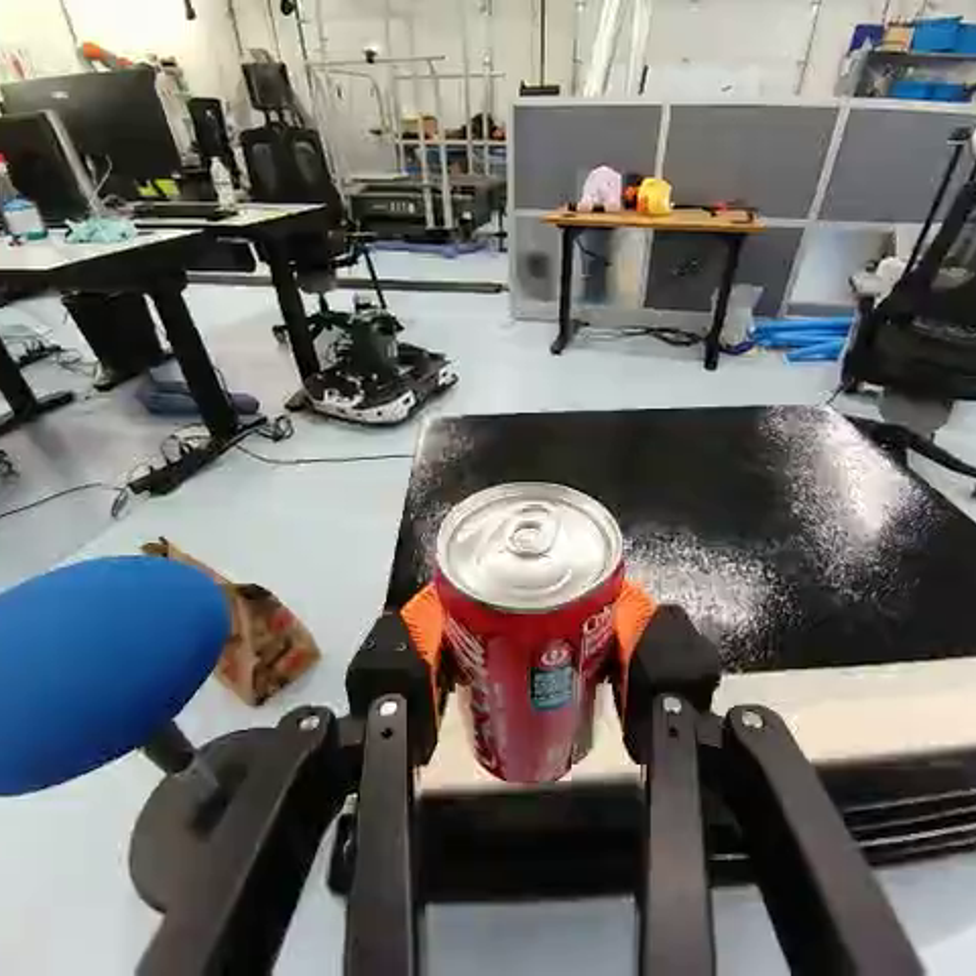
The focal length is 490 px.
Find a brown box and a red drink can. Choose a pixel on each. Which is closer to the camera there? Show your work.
Brown box: pixel (269, 649), depth ≈ 105.2 cm
Red drink can: pixel (531, 554), depth ≈ 13.8 cm
Comparison: 13.8 < 105.2
Closer to the camera: red drink can
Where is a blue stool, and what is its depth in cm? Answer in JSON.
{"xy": [70, 672], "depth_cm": 50.5}
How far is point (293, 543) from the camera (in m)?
1.549
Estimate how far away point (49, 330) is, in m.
3.296
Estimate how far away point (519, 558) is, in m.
0.138
